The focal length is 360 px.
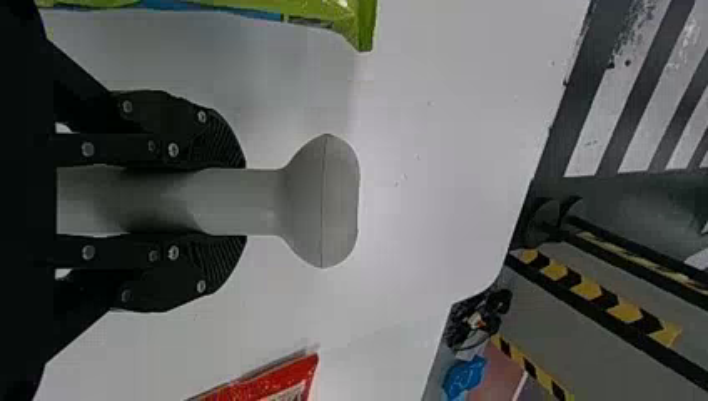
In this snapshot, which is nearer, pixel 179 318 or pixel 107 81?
pixel 107 81

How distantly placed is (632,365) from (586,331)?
0.23 metres

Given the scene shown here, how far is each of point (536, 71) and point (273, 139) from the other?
0.31 m

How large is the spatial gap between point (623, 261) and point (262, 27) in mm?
2130

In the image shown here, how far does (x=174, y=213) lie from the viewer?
0.17 m

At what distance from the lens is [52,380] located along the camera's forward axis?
0.25m

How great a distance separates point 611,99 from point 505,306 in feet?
4.49

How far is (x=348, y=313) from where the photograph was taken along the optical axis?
15.31 inches

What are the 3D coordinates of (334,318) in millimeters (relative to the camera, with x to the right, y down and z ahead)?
(-26, 125, 380)

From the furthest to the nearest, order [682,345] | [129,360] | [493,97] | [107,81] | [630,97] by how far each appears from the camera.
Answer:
[630,97], [682,345], [493,97], [129,360], [107,81]

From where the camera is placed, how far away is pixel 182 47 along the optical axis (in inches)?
8.34

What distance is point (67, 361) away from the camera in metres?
0.25

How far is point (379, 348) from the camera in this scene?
0.50 metres

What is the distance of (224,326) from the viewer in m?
0.31

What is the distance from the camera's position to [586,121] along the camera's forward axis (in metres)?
2.02

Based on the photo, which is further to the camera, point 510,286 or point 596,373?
point 510,286

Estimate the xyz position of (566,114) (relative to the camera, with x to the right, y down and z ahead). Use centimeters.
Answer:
(107.8, -44.0, 187.5)

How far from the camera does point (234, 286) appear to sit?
29.7cm

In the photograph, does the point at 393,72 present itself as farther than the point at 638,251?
No

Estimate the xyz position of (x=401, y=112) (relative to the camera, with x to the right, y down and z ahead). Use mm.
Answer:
(37, -76, 320)

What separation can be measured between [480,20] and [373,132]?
14.3cm

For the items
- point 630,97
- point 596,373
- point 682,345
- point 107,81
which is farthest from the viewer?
point 630,97

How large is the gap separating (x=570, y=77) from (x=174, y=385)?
6.656ft
